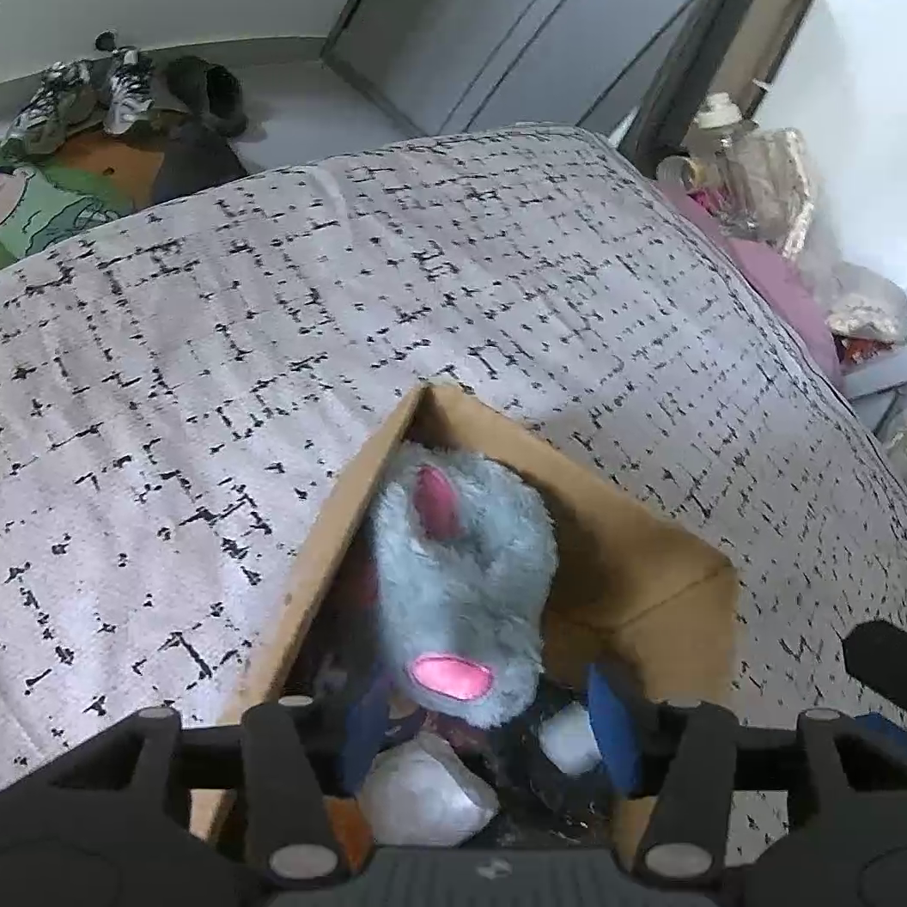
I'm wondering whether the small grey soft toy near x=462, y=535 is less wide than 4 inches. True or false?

true

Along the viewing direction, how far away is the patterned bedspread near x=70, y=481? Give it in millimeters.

219 millimeters.

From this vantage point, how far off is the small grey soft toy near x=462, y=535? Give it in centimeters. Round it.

Close to 21 centimeters.

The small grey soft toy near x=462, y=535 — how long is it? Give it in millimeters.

It's about 93 millimeters long.

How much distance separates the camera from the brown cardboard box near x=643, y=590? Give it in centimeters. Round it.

The depth is 28 centimeters.

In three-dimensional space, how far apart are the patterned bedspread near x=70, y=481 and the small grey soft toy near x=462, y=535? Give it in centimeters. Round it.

Straight line: 16 centimeters.

